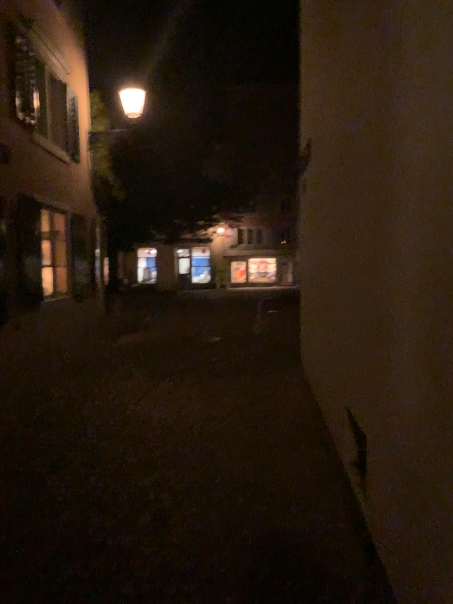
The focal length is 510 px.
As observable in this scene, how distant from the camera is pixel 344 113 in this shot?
2.72 meters

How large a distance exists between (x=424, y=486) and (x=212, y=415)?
10.9 feet

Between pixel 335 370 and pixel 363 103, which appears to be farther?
pixel 335 370

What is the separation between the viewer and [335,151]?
3.02m

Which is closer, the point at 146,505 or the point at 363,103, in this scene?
the point at 363,103

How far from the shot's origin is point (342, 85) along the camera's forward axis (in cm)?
277

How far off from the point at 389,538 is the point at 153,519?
1608mm

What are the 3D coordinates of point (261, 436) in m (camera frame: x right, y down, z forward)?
(0.30, 1.17, 4.20)

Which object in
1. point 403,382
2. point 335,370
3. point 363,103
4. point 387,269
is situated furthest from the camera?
point 335,370

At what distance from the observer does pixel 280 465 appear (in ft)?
11.9

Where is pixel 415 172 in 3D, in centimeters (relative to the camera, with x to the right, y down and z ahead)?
(62, -40, 166)

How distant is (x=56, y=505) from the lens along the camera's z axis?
10.5 feet

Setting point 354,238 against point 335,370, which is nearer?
point 354,238

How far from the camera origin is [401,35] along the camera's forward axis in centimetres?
173

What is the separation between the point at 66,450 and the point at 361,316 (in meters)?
2.74

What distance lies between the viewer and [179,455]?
388cm

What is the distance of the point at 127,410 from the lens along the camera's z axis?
16.4 ft

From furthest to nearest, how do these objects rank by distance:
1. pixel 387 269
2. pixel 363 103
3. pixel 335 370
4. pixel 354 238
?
1. pixel 335 370
2. pixel 354 238
3. pixel 363 103
4. pixel 387 269

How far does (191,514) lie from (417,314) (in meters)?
2.01

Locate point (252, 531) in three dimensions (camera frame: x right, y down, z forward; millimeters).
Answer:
(149, 1306, 2809)

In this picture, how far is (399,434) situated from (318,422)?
244 centimetres

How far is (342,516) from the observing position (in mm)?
2893

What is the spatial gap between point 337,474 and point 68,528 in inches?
66.4
